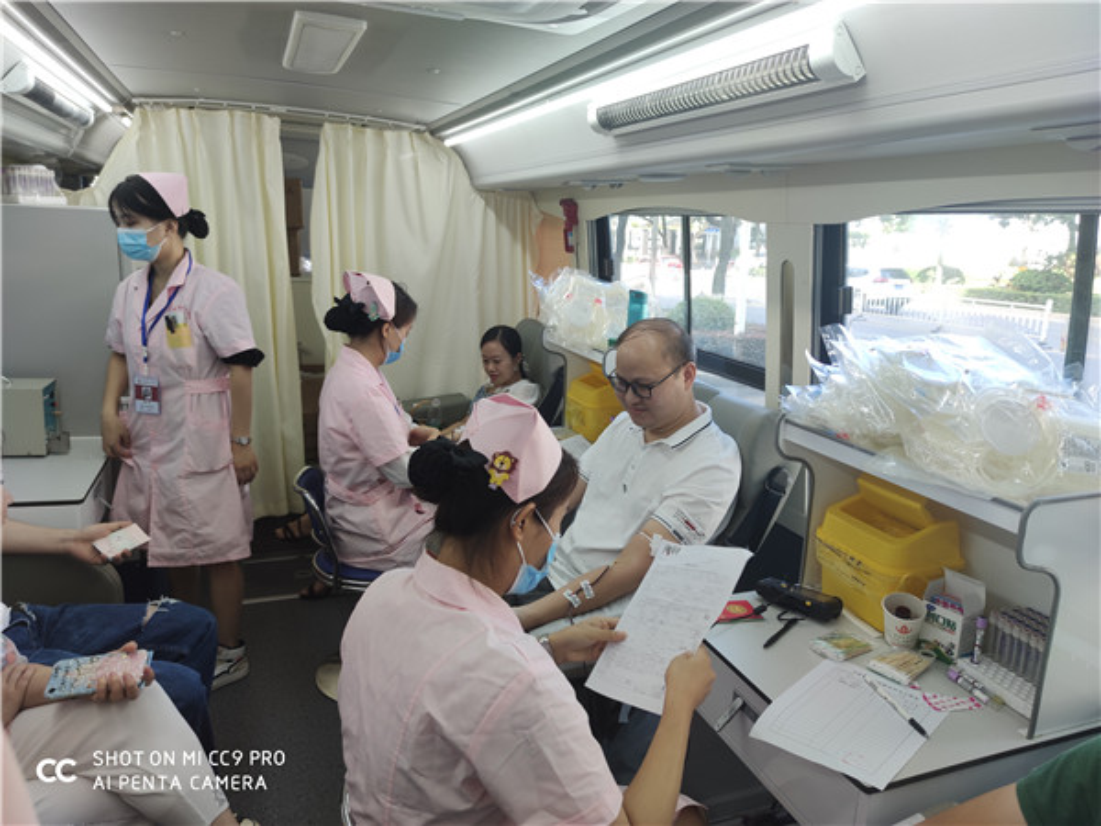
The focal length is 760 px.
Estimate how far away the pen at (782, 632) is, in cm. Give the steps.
Edges: (763, 649), (796, 617)
Actual size parallel to the image plane ~ 8.8 cm
Size in pixels = sqrt((796 - 763)**2 + (649 - 617)**2) = 46 px
Depth = focal length * actual size / size in pixels = 760 * 8.8 / 46 = 145.4 cm
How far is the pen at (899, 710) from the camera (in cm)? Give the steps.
Edges: (864, 675), (928, 738)
Actual size parallel to the image plane ~ 14.7 cm
Size in pixels = sqrt((928 - 864)**2 + (738 - 675)**2) = 90 px
Depth = focal length * actual size / size in pixels = 760 * 14.7 / 90 = 124.1 cm
